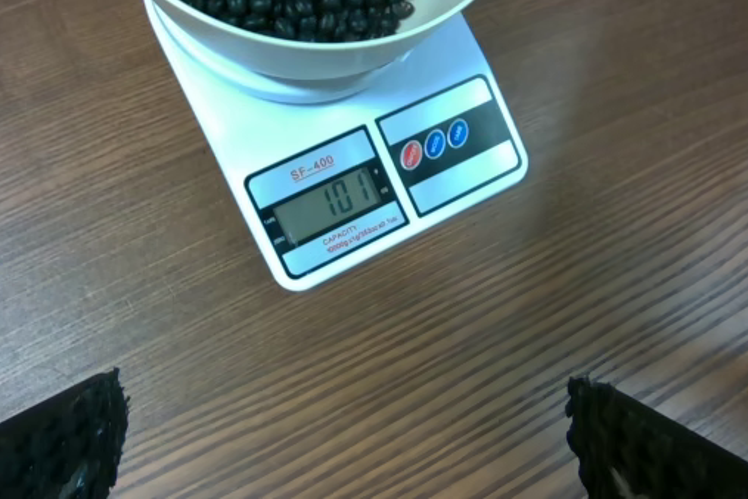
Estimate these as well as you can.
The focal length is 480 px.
Input: Given the location of the display at (345, 197), what camera-frame translation (left/right, up/down, forward/back) would bring the small white digital scale at (351, 169) to it? [inches]
Output: left by 0.1 inches, down by 0.6 inches, back by 0.0 inches
Input: Is a finger opening of 1.9 inches too small for the display at (345, 197)? True or false?
Output: false
Input: If the bean-filled bowl at (306, 24) is your reference, is the small white digital scale at (351, 169) up or down in this image?
Output: down
